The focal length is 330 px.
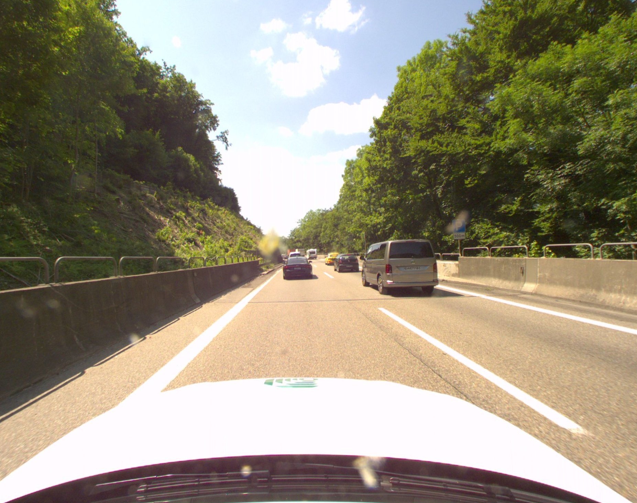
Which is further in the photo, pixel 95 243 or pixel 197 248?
pixel 197 248

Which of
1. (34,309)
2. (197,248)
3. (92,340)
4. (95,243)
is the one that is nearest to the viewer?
(34,309)

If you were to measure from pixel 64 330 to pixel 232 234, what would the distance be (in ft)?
155

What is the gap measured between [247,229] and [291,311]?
59.2 m

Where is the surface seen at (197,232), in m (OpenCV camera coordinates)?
(-15.22, -2.32, 40.08)

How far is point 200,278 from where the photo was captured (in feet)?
39.2

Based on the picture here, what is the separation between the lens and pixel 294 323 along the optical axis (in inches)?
294

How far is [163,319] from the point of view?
7744 mm

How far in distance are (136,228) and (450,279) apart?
27239 millimetres

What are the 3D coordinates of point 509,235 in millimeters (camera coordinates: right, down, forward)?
(10824, -905, 20437)

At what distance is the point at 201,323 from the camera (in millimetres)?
7436

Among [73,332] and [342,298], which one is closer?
[73,332]

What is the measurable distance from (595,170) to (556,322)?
9.95 meters

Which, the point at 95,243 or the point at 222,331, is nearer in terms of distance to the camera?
the point at 222,331

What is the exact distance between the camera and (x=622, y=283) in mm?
8709

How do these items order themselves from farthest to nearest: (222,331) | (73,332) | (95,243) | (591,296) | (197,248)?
(197,248) → (95,243) → (591,296) → (222,331) → (73,332)

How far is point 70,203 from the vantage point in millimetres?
25803

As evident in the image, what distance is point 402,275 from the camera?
11.3 metres

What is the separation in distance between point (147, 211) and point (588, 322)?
3838cm

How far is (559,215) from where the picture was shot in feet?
59.9

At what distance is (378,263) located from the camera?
40.5 feet

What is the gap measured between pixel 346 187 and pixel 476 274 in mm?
39038

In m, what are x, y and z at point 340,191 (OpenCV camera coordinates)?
(3.04, -9.25, 53.06)
